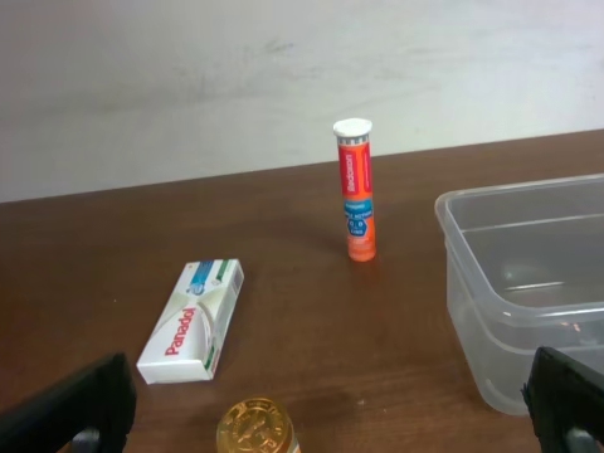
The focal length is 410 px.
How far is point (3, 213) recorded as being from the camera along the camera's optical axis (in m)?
0.63

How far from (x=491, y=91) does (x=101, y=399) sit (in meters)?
0.62

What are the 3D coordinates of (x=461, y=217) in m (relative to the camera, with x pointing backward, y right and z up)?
(-0.298, 0.119, 0.007)

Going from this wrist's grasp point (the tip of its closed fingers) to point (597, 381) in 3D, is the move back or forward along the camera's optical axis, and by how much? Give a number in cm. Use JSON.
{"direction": "back", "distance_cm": 2.5}

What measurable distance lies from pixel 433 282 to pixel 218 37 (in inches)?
16.24

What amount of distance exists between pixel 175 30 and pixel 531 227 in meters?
0.48

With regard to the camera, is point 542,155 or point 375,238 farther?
point 542,155

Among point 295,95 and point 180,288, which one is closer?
point 180,288

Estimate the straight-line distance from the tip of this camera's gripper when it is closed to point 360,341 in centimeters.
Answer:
23.3

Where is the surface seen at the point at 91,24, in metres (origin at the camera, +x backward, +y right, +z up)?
(-0.536, -0.265, 0.256)

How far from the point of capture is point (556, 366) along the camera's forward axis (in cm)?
8.0

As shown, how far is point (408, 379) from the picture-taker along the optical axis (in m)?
0.28

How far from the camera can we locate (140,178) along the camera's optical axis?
64.2cm

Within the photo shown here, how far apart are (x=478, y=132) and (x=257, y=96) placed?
0.33m

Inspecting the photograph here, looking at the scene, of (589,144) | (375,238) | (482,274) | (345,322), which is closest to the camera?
(482,274)

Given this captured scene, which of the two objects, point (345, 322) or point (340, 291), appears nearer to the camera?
point (345, 322)

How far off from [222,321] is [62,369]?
0.13 m

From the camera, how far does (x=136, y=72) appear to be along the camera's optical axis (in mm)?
563

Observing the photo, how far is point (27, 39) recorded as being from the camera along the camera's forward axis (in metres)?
0.55

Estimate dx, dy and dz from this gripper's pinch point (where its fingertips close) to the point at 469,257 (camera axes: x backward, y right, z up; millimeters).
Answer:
(-142, 94, 16)

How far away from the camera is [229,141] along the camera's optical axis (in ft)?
2.00

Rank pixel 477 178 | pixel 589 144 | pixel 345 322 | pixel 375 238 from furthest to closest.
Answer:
pixel 589 144 > pixel 477 178 > pixel 375 238 > pixel 345 322

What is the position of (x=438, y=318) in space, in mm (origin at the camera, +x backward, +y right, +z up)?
(-325, 111, -75)

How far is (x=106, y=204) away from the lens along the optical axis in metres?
0.60

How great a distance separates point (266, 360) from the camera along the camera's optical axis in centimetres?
31.7

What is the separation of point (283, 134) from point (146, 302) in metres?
0.31

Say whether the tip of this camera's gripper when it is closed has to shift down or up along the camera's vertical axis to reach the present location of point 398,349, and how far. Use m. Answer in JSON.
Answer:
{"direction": "down", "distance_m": 0.059}
